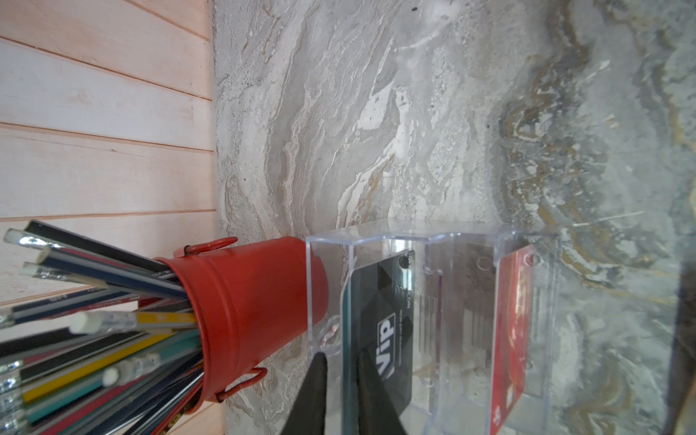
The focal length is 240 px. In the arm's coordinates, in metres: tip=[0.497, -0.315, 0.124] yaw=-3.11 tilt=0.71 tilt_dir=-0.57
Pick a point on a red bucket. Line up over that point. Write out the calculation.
Red bucket: at (245, 284)
Going straight down, the gripper lands at: (344, 359)
Offset right in the image ≈ -0.094 m
Offset up in the image ≈ 0.007 m
Image right, in the arm's axes = (cos(yaw), sin(yaw)) = (cos(-3.11), sin(-3.11)) = (-1.000, -0.032)
Image up, in the arm's axes = (-sin(yaw), cos(yaw)) = (0.032, -1.000)
Move = offset right * image right + offset up * image up = -0.094 * (-1.000, -0.032) + 0.007 * (0.032, -1.000) = (0.094, -0.004) m
Target = tip + move = (0.497, -0.315) + (0.094, -0.004) = (0.591, -0.319) m
Length of the move = sqrt(0.094^2 + (-0.004)^2) = 0.094 m
Lined up to begin with (within 0.02 m)? 0.094 >= 0.02, so no
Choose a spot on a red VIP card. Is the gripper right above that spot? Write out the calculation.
Red VIP card: at (513, 301)
Going straight down, the gripper lands at: (344, 359)
Offset right in the image ≈ 0.055 m
Offset up in the image ≈ 0.011 m
Image right, in the arm's axes = (cos(yaw), sin(yaw)) = (cos(-3.11), sin(-3.11)) = (-1.000, -0.032)
Image up, in the arm's axes = (-sin(yaw), cos(yaw)) = (0.032, -1.000)
Move = offset right * image right + offset up * image up = 0.055 * (-1.000, -0.032) + 0.011 * (0.032, -1.000) = (-0.055, -0.013) m
Target = tip + move = (0.497, -0.315) + (-0.055, -0.013) = (0.442, -0.328) m
Length of the move = sqrt((-0.055)^2 + (-0.013)^2) = 0.057 m
Lined up (within 0.02 m)? 0.057 >= 0.02, so no
